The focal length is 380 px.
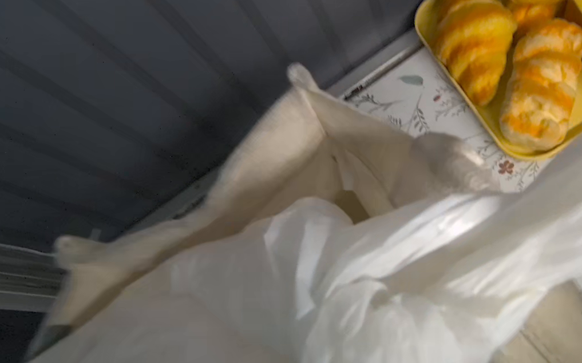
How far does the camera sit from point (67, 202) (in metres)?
0.483

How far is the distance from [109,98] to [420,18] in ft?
1.056

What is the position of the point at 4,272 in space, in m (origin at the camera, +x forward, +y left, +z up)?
(0.490, 0.300, -0.094)

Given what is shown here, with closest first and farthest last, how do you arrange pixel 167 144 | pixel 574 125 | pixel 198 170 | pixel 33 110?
pixel 574 125 → pixel 33 110 → pixel 167 144 → pixel 198 170

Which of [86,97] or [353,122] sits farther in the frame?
[86,97]

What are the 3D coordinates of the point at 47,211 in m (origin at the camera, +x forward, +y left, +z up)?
(0.483, 0.255, -0.032)

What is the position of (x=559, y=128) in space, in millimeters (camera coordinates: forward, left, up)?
(290, -228, 42)

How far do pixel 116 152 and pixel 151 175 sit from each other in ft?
0.176

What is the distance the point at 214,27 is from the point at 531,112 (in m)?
0.294

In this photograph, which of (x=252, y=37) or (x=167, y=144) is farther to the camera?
(x=167, y=144)

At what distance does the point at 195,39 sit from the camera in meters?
0.384

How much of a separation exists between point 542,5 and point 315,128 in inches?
12.42

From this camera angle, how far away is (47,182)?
45.1 centimetres

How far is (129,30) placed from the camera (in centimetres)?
35.7

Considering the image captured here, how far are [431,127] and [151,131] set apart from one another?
0.966 ft

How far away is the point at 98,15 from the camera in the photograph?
34.1 centimetres

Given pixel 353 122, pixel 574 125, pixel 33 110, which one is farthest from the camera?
pixel 33 110

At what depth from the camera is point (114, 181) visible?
1.589 ft

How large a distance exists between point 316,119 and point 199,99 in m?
0.310

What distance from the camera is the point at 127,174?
481mm

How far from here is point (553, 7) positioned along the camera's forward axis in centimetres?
32.3

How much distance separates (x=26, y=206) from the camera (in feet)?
1.530
